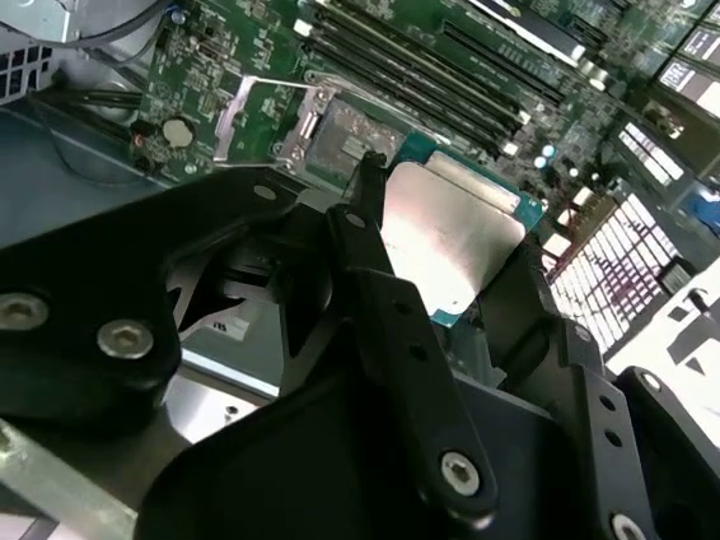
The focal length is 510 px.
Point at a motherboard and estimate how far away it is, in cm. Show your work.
Position in the image: (298, 65)
Edge pixels: (149, 78), (653, 78)
Size in pixels = 653 - 149 = 504 px
Actual size: about 32.7 cm
Distance from the camera = focal length * actual size / size in pixels = 510 * 32.7 / 504 = 33.1 cm
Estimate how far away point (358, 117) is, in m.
0.337
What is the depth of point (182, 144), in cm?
35.0
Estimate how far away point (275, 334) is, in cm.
31.2
